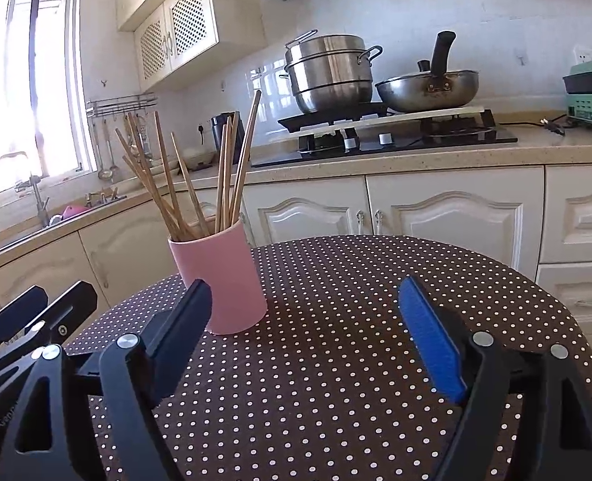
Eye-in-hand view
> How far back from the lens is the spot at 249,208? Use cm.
Around 90.7 centimetres
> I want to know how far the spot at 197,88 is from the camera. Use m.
Around 1.578 metres
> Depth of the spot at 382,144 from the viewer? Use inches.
Around 27.3 inches
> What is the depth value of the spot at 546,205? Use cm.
Around 43.3 centimetres
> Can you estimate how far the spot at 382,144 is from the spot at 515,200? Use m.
Around 0.360 metres
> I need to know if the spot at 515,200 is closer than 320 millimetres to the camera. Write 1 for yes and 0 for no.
0
